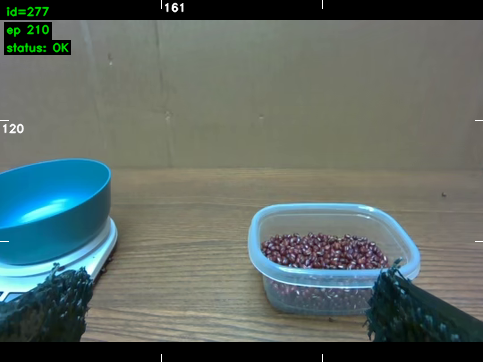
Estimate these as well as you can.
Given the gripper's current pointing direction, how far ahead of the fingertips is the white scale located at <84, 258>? 199 mm
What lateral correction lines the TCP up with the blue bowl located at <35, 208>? left 277 mm
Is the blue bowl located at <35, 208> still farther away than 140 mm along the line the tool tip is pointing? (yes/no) yes
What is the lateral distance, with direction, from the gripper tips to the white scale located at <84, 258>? left 178 mm
